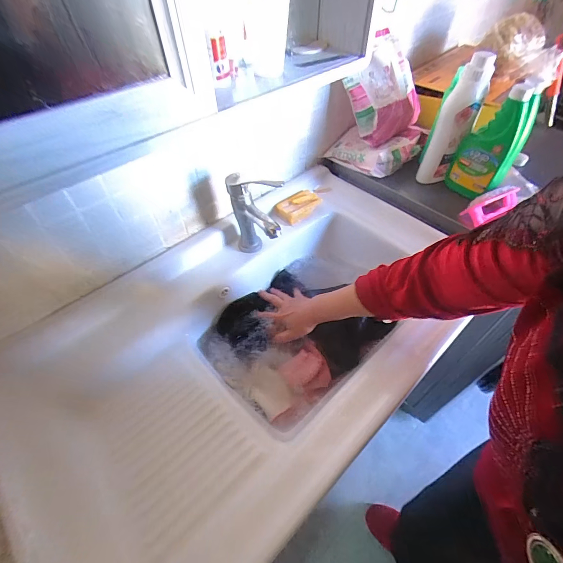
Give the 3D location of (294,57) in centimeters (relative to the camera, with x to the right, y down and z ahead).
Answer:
(2.3, -39.7, 55.6)

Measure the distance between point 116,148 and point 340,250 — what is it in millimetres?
536

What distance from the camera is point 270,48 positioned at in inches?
24.23

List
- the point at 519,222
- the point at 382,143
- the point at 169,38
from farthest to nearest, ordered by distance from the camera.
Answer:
the point at 382,143 > the point at 169,38 > the point at 519,222

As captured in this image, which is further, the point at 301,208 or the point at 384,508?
the point at 384,508

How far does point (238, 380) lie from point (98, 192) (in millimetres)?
384

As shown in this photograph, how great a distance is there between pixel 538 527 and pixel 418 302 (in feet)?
0.849

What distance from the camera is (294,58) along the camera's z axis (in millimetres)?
543

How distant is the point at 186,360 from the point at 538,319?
508 millimetres

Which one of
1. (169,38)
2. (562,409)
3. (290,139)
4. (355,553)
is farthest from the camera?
(355,553)

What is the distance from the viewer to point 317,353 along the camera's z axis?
60.6 centimetres

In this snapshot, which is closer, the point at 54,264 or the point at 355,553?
the point at 54,264

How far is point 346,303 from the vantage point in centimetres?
55.4

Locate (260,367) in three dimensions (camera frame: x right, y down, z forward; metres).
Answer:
(-0.041, 0.165, 0.604)

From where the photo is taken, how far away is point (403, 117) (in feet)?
2.464

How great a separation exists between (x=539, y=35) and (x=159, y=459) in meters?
1.216

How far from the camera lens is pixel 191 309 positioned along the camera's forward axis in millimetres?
605

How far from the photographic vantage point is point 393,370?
0.501 meters

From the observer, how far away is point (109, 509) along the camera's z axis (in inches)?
15.93

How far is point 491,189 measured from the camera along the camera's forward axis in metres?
0.682

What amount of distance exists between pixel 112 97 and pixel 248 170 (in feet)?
1.263

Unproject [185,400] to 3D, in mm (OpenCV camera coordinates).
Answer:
(-157, 196, 516)

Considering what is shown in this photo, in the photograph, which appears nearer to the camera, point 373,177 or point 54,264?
point 54,264
